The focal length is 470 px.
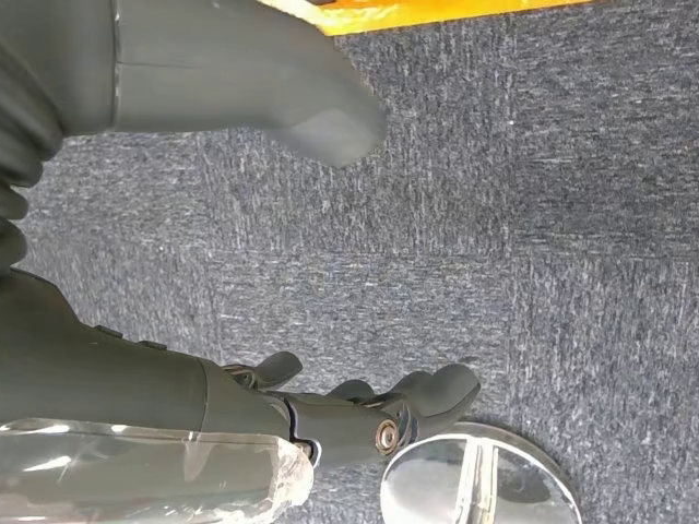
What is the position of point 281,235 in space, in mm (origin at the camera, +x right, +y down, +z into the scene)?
(-108, -42, 747)

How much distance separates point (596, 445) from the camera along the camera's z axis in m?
0.659

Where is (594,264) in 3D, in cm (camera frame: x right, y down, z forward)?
(31.3, 0.4, 59.7)

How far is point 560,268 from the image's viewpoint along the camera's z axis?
61.2 cm

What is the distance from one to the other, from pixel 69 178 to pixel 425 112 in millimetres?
671

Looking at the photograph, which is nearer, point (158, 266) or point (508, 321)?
point (508, 321)

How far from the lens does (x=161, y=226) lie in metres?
0.826

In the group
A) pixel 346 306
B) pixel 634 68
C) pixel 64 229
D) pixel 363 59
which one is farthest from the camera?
pixel 64 229

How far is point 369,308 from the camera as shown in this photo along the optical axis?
72.6 cm

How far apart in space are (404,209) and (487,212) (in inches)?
4.45

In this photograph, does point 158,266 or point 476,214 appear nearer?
point 476,214

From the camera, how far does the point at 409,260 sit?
684 millimetres

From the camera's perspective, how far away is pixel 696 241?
0.552m

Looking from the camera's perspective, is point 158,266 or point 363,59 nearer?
point 363,59

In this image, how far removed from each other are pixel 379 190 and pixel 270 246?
0.206 m

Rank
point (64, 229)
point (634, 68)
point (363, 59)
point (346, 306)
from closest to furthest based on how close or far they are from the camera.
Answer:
point (634, 68), point (363, 59), point (346, 306), point (64, 229)

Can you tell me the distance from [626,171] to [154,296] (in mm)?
783

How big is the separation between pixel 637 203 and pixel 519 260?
152 mm

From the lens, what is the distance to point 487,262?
0.645m

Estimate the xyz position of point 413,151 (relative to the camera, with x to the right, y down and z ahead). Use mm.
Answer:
(86, -150, 639)

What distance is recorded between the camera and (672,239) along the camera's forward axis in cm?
55.9

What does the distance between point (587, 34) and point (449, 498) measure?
2.219 feet

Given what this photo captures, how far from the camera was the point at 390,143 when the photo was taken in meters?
0.647
